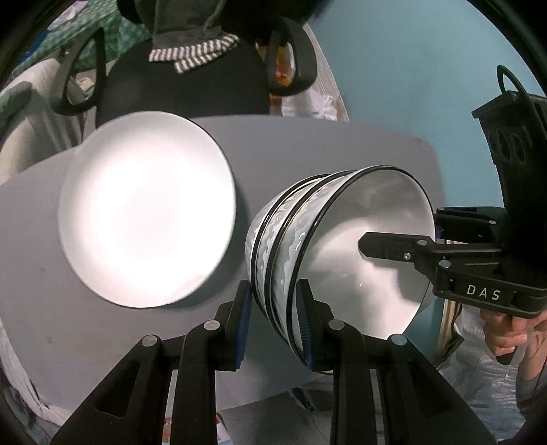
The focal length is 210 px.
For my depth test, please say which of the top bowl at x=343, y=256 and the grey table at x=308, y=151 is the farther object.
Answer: Looks like the grey table.
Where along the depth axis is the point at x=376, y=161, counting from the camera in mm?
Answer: Approximately 290 mm.
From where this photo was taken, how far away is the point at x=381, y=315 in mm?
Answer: Its depth is about 123 mm.
